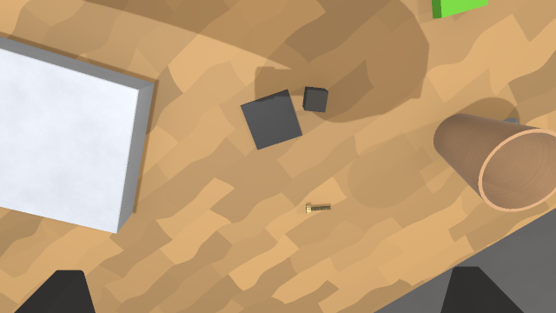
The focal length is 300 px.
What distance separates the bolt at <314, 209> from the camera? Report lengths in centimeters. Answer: ~36.2 centimeters
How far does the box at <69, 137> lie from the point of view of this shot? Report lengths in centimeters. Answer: ~28.5 centimeters
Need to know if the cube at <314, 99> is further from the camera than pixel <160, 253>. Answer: nope
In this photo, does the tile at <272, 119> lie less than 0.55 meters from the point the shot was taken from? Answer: yep
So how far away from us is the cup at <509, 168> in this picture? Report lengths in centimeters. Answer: ~29.8 centimeters
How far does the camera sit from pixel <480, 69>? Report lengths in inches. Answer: ~12.4 inches
